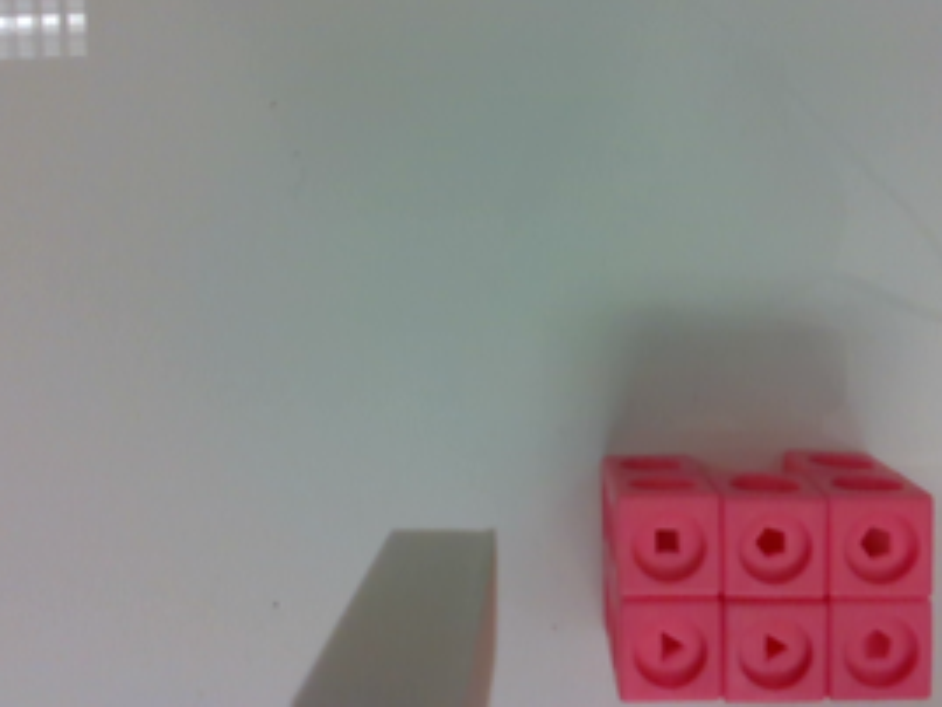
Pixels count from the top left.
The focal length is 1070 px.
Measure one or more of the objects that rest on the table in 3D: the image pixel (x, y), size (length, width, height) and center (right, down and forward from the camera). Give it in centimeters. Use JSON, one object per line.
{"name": "pink plastic cube block", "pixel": [880, 523], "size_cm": [2.1, 1.9, 3.7], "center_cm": [7.7, 3.3, 21.8]}
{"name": "pink plastic cube block", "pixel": [772, 523], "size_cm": [2.1, 1.9, 3.6], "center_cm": [5.8, 3.3, 21.9]}
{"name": "pink plastic cube block", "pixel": [660, 512], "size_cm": [2.1, 2.1, 3.5], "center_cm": [3.7, 3.4, 22.1]}

